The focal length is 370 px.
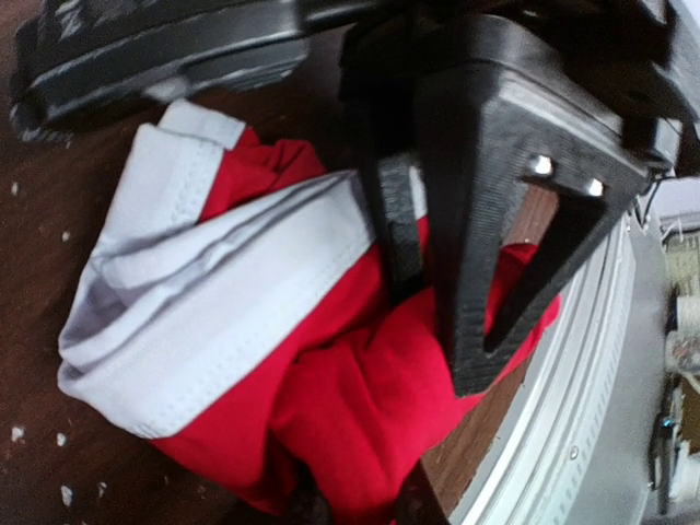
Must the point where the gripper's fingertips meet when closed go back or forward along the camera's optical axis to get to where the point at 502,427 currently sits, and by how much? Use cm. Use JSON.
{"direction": "forward", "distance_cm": 7.0}

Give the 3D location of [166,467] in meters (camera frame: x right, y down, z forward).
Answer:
(-0.051, 0.051, 0.078)

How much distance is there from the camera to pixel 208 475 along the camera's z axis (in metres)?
0.066

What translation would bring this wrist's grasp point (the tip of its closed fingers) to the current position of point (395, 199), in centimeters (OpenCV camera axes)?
(0.9, -7.2, 0.4)

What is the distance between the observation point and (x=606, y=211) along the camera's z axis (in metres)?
0.076

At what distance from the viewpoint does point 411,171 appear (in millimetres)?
97

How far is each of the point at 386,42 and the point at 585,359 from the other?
252 mm

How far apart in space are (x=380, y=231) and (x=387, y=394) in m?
0.046

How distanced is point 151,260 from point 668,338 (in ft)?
2.439

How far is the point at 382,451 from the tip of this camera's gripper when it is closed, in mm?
30

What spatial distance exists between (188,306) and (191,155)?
32mm

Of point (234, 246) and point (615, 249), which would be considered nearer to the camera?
point (234, 246)

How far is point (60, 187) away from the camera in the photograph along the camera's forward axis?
7.1cm

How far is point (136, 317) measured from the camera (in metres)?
0.059

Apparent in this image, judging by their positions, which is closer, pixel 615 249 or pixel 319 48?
pixel 319 48

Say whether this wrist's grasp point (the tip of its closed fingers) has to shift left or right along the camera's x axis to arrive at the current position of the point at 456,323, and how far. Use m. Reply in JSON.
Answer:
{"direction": "right", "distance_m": 0.020}

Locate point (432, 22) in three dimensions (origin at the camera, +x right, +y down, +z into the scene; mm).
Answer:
(15, -53, 65)

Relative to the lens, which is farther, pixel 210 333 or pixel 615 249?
pixel 615 249

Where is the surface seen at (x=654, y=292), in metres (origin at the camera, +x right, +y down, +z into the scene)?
(0.457, 0.030, 0.446)

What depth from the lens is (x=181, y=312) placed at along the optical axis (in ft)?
0.207

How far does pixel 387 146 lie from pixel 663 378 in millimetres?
686

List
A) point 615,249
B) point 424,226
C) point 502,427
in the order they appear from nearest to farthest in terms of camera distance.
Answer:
1. point 424,226
2. point 502,427
3. point 615,249

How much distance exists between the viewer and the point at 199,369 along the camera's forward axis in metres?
0.065

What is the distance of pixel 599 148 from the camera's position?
0.063 metres

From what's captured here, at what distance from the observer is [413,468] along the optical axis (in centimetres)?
7.2

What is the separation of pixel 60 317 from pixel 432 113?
95mm

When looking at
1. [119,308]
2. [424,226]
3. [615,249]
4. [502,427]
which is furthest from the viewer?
[615,249]
